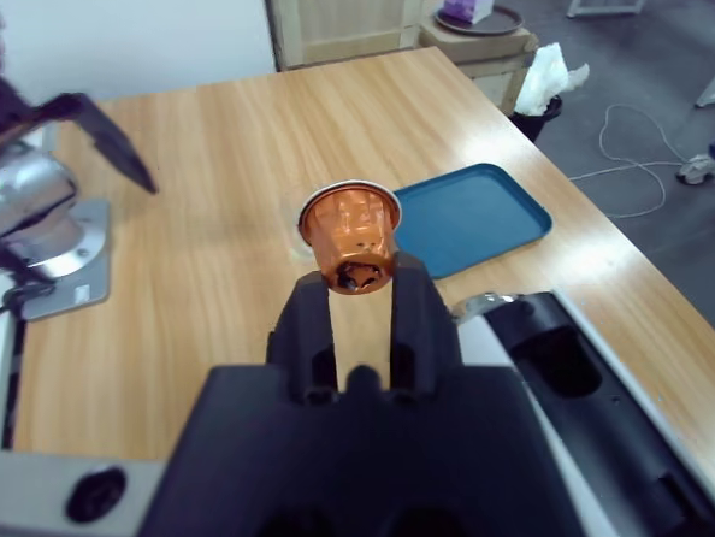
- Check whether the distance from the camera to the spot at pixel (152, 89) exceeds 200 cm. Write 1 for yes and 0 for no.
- 0
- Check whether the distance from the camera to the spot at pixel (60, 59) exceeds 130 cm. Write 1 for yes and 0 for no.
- 0
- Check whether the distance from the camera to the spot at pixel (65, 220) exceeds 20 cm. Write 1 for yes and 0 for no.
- 1
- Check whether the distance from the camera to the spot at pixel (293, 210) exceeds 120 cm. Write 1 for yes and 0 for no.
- 0
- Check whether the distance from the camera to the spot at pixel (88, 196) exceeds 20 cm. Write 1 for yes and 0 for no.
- 1
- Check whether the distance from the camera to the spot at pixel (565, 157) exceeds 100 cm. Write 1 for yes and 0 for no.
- 1
